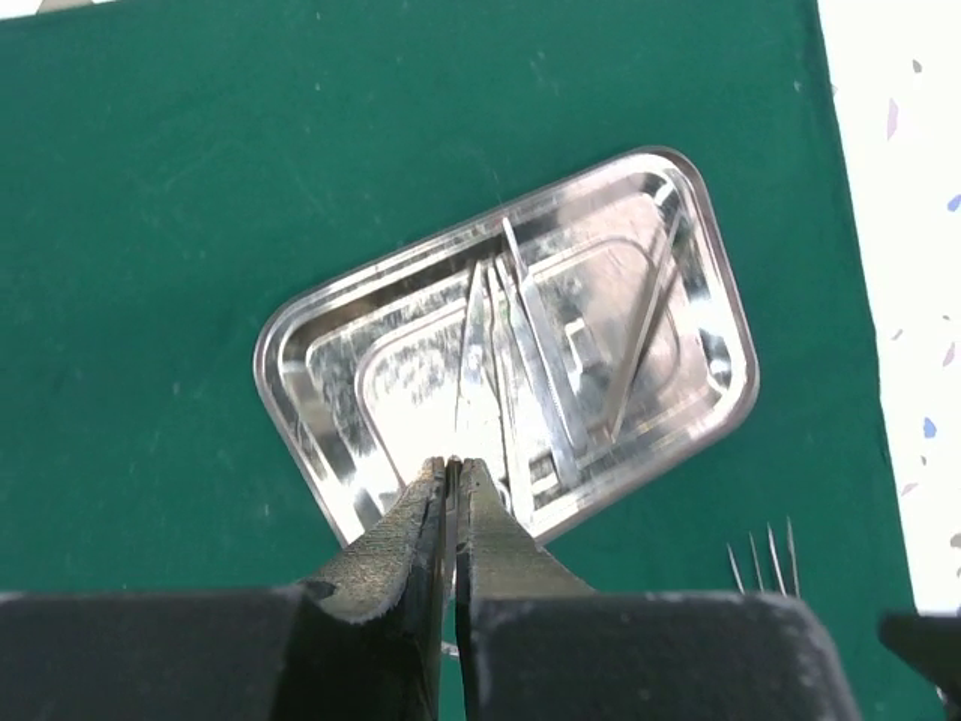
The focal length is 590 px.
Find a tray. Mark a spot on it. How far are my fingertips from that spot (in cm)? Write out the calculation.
Where the fingertips would meet: at (457, 462), depth ~ 14.8 cm
Tray: at (362, 368), depth ~ 27.7 cm
Forward = object depth - fingertip depth = 27.7 - 14.8 = 12.9 cm
Right of the fingertips ~ -5.2 cm
Down from the fingertips ~ -2.3 cm
Distance = sqrt(forward**2 + right**2 + down**2) = sqrt(12.9**2 + (-5.2)**2 + (-2.3)**2) = 14.1 cm
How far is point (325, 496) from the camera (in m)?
0.279
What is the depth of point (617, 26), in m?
0.295
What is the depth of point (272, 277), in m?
0.261
